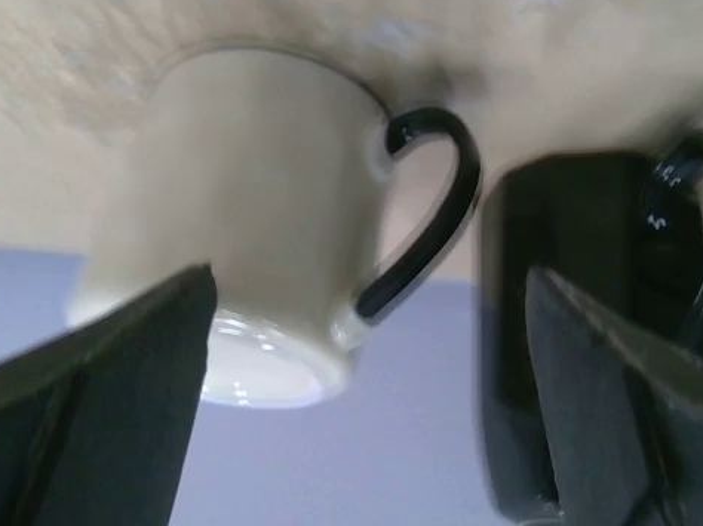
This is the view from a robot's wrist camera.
<question>If the jaws kept going straight ahead, would they pass within 1cm of the mug located at 249,193? Reply YES or NO.</question>
<answer>NO</answer>
<question>If the hand keeps moving straight where it points, how far until the fingertips are level with the mug located at 249,193, in cm?</question>
<answer>2.9cm more.</answer>
